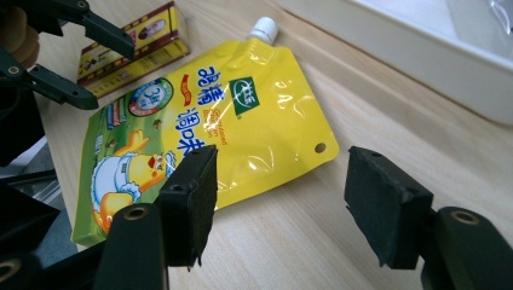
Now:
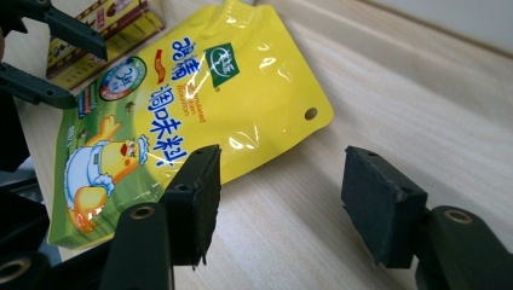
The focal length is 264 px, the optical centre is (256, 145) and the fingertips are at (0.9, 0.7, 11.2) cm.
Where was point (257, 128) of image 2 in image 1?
[273, 155]
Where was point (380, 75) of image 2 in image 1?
[378, 119]
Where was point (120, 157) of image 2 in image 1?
[147, 169]
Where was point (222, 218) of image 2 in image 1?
[235, 229]
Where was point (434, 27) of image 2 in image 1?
[424, 84]
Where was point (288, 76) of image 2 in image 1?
[302, 113]
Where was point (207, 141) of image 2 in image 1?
[228, 163]
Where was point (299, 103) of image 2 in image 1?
[310, 137]
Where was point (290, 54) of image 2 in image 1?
[304, 94]
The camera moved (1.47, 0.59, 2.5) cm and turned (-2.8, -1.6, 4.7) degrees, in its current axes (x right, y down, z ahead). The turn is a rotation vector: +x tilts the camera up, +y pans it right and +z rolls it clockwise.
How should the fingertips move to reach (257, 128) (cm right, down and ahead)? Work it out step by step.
In image 1: (273, 155)
Lens distortion: small
Without the rotation = (273, 155) rotated by (2.8, 1.6, -4.7) degrees = (281, 140)
Disparity in x = 281 − 257 = 24 px
Pixels from centre = 281 − 256 = 25 px
Depth = (focal length × move right − pixels from centre × move ahead) / disparity = (264 × 1.47 − 25 × 2.5) / 24 = (388.08 − 62.5) / 24 = 325.58 / 24 = 13.6 cm
Right of the camera = (x − centre x) × depth / focal length = (257 − 256) × 13.6 / 264 = 0.1 cm
Down from the camera = (y − centre y) × depth / focal length = (128 − 145) × 13.6 / 264 = -0.9 cm
Offset = (right, down, depth) − fingertips = (0.1, -0.9, 13.6) − (0.9, 0.7, 11.2) = (-0.8, -1.6, 2.4) cm
Would the fingertips close on that exact spot? no
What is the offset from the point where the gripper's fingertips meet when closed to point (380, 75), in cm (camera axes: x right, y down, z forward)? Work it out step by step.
In image 1: (378, 119)
Lens distortion: small
Without the rotation = (378, 119) rotated by (2.8, 1.6, -4.7) degrees = (385, 95)
Disparity in y = 95 − 75 = 20 px
Pixels from centre = 95 − 145 = -50 px
Depth = (focal length × move down − pixels from centre × move ahead) / disparity = (264 × 0.59 − (-50) × 2.5) / 20 = (155.76 − (-125)) / 20 = 280.76 / 20 = 14.0 cm
Right of the camera = (x − centre x) × depth / focal length = (380 − 256) × 14.0 / 264 = 6.6 cm
Down from the camera = (y − centre y) × depth / focal length = (75 − 145) × 14.0 / 264 = -3.7 cm
Offset = (right, down, depth) − fingertips = (6.6, -3.7, 14.0) − (0.9, 0.7, 11.2) = (5.7, -4.4, 2.8) cm
Would the fingertips close on that exact spot? no
